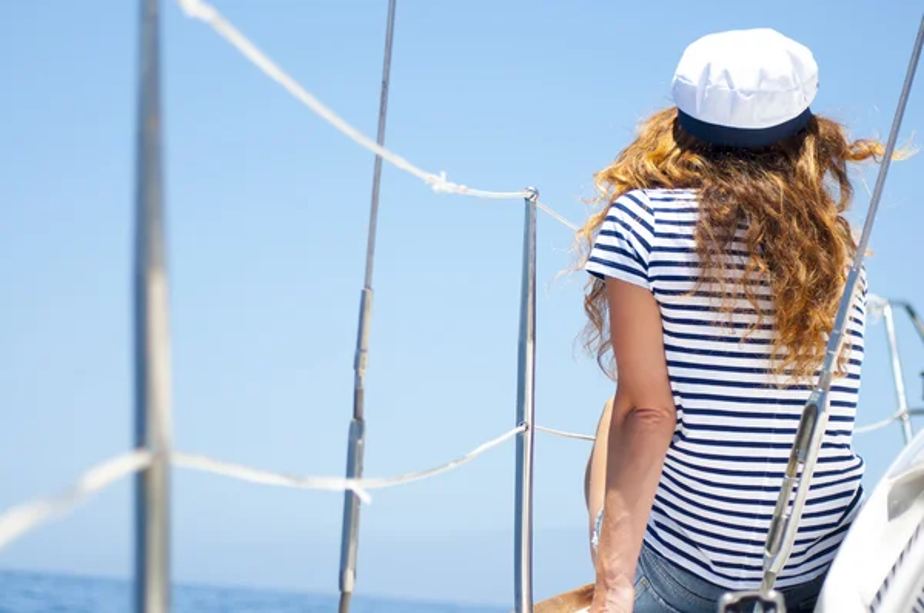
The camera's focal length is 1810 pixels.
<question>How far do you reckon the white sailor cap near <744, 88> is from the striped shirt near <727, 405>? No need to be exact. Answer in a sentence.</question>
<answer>The Euclidean distance from the white sailor cap near <744, 88> to the striped shirt near <727, 405> measures 0.5 metres.</answer>
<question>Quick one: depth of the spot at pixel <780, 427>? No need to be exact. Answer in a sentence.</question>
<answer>The spot at pixel <780, 427> has a depth from the camera of 2.9 metres.</answer>
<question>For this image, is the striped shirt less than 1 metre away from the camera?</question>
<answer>no</answer>
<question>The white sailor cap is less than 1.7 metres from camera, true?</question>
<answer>no</answer>
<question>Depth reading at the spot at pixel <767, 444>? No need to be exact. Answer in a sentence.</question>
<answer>Seen from the camera, the spot at pixel <767, 444> lies at a depth of 2.9 metres.</answer>
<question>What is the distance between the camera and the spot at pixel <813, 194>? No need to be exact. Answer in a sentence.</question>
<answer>Relative to the camera, the spot at pixel <813, 194> sits at a depth of 2.9 metres.</answer>
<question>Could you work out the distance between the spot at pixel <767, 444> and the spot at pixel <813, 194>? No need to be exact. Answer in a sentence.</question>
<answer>Measured in 3D, the distance from the spot at pixel <767, 444> to the spot at pixel <813, 194> is 0.4 metres.</answer>
